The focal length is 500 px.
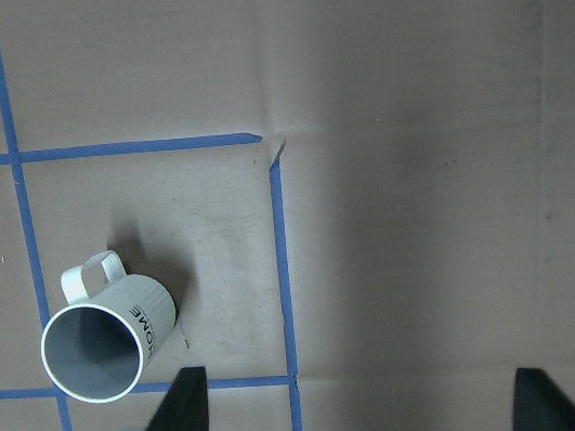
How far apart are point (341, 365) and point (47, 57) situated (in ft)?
1.29

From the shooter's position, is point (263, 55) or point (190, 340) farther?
point (190, 340)

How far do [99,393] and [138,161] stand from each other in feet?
0.67

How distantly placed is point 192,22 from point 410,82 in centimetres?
19.8

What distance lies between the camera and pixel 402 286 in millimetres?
470

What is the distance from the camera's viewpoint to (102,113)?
0.46 metres

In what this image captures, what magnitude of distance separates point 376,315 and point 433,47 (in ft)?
0.82

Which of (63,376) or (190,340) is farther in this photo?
(190,340)

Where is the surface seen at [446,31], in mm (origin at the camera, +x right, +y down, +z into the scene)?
(136, -157, 426)

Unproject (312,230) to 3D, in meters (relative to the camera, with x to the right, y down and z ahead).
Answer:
(0.023, 0.014, 0.468)

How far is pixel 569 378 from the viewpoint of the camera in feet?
1.55

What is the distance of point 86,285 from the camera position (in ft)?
1.37

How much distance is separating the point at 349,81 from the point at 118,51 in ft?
0.68

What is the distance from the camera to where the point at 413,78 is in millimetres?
436

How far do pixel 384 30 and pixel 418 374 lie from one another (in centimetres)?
32.2

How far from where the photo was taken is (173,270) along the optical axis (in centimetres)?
48.8

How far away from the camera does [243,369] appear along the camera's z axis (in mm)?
500

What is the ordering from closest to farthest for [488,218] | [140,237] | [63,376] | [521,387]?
[521,387] → [63,376] → [488,218] → [140,237]

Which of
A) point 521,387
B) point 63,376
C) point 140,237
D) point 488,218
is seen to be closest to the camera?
point 521,387

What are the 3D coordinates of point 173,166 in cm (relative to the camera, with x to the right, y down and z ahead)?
(-10.5, -4.5, 46.8)

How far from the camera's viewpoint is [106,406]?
1.710ft

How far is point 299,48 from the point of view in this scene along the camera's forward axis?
439 millimetres
